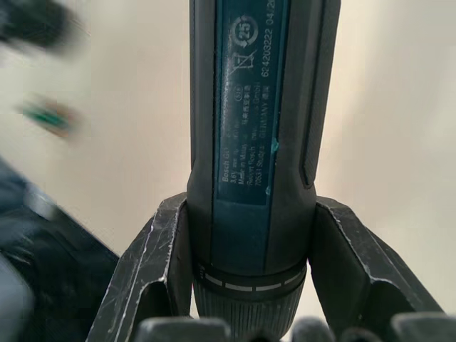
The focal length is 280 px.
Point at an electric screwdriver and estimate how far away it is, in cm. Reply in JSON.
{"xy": [261, 53], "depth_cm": 5.9}
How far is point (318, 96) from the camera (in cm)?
6.5
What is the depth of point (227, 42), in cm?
6.0
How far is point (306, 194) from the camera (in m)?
0.072
